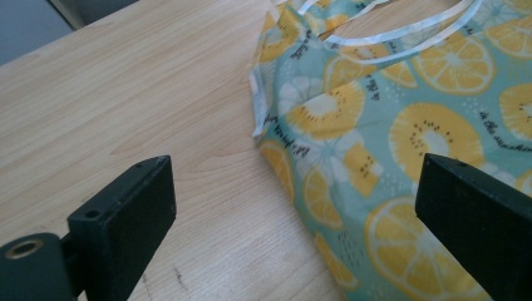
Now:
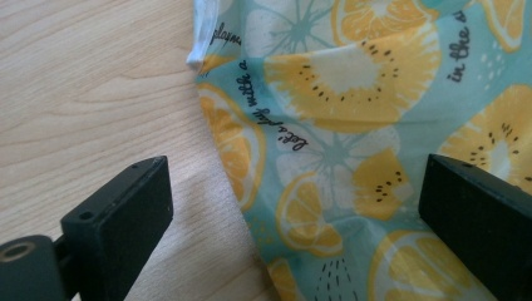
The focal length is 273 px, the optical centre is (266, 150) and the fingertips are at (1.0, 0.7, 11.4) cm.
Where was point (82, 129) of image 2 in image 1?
[194, 188]
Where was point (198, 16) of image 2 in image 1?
[256, 114]
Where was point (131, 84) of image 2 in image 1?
[220, 159]
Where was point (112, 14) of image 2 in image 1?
[206, 120]
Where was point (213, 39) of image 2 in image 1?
[265, 122]
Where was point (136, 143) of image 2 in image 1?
[227, 193]
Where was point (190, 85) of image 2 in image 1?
[256, 157]
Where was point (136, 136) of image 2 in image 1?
[226, 189]
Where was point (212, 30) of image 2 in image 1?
[264, 118]
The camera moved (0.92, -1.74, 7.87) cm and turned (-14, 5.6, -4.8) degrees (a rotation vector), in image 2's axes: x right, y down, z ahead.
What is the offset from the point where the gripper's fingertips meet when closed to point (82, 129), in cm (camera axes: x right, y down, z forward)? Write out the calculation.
Same point in image 1: (194, 188)
Lens distortion: small
Corrected for the turn = (194, 188) rotated by (14, -5.6, 4.8) degrees = (164, 114)
Disparity in x = 164 - 82 = 82 px
Pixels from centre = 164 - 266 = -102 px
Depth = (focal length * move right - pixels from centre * move ahead) / disparity = (273 * 0.92 - (-102) * 7.87) / 82 = (251.16 - (-802.74)) / 82 = 1053.9 / 82 = 12.9 cm
Right of the camera = (x - centre x) * depth / focal length = (82 - 266) * 12.9 / 273 = -8.7 cm
Down from the camera = (y - centre y) * depth / focal length = (129 - 150) * 12.9 / 273 = -1.0 cm
From the fingertips = (right, down, depth) - fingertips = (-8.7, -1.0, 12.9) - (1.0, 0.7, 11.4) = (-9.7, -1.7, 1.5) cm
Is that point where the fingertips would close? no
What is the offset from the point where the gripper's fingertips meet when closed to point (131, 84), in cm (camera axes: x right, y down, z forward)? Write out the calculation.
Same point in image 1: (220, 159)
Lens distortion: small
Corrected for the turn = (220, 159) rotated by (14, -5.6, 4.8) degrees = (193, 86)
Disparity in x = 193 - 131 = 62 px
Pixels from centre = 193 - 266 = -73 px
Depth = (focal length * move right - pixels from centre * move ahead) / disparity = (273 * 0.92 - (-73) * 7.87) / 62 = (251.16 - (-574.51)) / 62 = 825.67 / 62 = 13.3 cm
Right of the camera = (x - centre x) * depth / focal length = (131 - 266) * 13.3 / 273 = -6.6 cm
Down from the camera = (y - centre y) * depth / focal length = (84 - 150) * 13.3 / 273 = -3.2 cm
From the fingertips = (right, down, depth) - fingertips = (-6.6, -3.2, 13.3) - (1.0, 0.7, 11.4) = (-7.6, -3.9, 1.9) cm
Is that point where the fingertips would close? no
